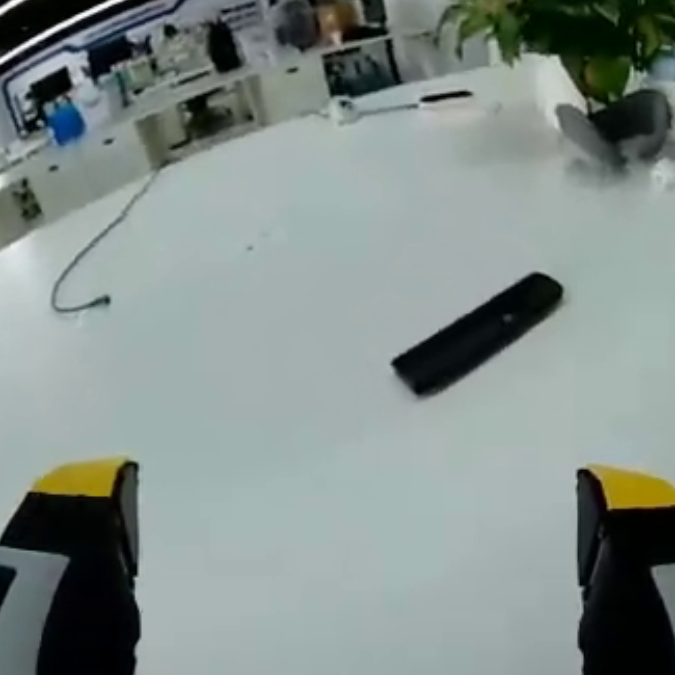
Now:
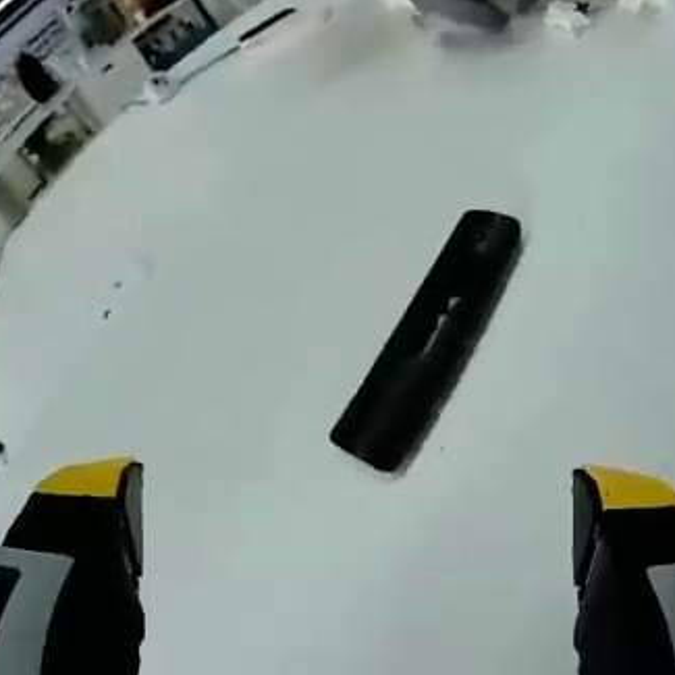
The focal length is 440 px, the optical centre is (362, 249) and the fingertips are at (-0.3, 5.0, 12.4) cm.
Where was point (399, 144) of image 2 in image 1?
[509, 220]
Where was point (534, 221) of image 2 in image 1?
[576, 295]
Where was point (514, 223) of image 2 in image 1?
[560, 290]
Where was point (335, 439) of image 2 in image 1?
[395, 364]
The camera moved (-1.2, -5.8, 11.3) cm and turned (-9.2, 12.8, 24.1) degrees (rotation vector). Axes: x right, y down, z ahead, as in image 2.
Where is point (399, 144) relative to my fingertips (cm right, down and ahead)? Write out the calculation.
In image 1: (509, 220)
Lens distortion: too large to triangulate
Estimated depth ~ 33.8 cm
Right of the camera ~ 2.9 cm
Down from the camera ~ -8.3 cm
From the fingertips = (right, down, depth) - fingertips = (2.9, -8.3, 33.8) - (-0.3, 5.0, 12.4) = (3.2, -13.3, 21.4) cm
Between the fingers? no
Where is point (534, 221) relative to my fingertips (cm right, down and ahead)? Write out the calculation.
In image 1: (576, 295)
Lens distortion: too large to triangulate
Estimated depth ~ 24.3 cm
Right of the camera ~ 10.1 cm
Down from the camera ~ -1.6 cm
From the fingertips = (right, down, depth) - fingertips = (10.1, -1.6, 24.3) - (-0.3, 5.0, 12.4) = (10.4, -6.6, 11.9) cm
Between the fingers? no
